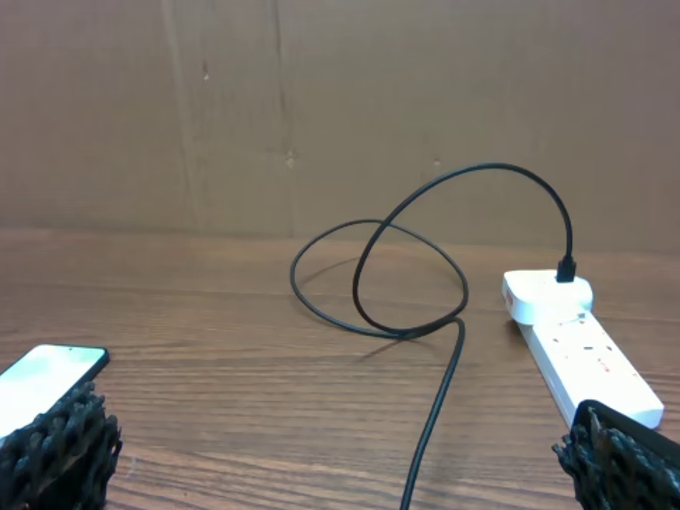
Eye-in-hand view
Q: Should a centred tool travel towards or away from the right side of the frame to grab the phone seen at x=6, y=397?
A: Away from
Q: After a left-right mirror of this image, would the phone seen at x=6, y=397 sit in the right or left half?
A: Right
